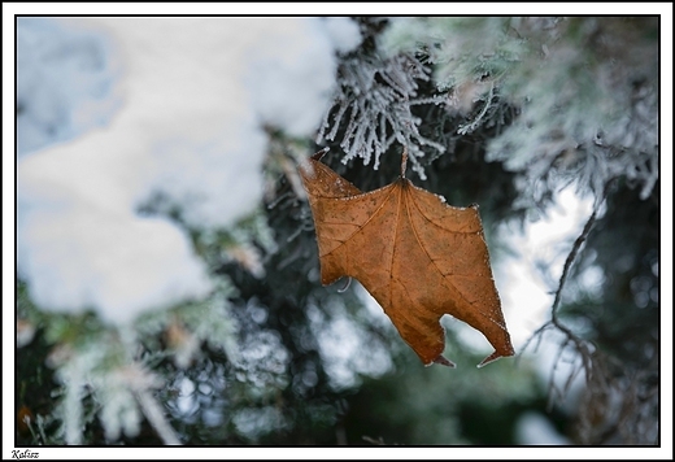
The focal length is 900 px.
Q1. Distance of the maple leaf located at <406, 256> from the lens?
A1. About 37.9 cm from the camera.

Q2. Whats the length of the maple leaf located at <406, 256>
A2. I'd guess 12.0 cm.

